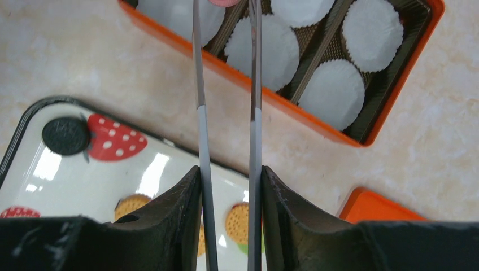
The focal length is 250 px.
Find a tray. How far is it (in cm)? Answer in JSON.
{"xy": [57, 184], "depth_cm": 28.4}
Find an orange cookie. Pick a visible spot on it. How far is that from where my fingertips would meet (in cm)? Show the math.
Where the fingertips would meet: at (233, 170), depth ≈ 14.9 cm
Orange cookie: at (136, 200), depth ≈ 29.5 cm
Forward = object depth − fingertip depth = 29.5 − 14.9 = 14.6 cm
Right of the fingertips ≈ -12.1 cm
Down from the fingertips ≈ 5.7 cm
Straight-line distance = √(forward² + right² + down²) = √(14.6² + (-12.1)² + 5.7²) = 19.8 cm
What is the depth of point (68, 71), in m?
0.278
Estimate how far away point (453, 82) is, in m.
0.368
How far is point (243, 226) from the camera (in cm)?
31.5
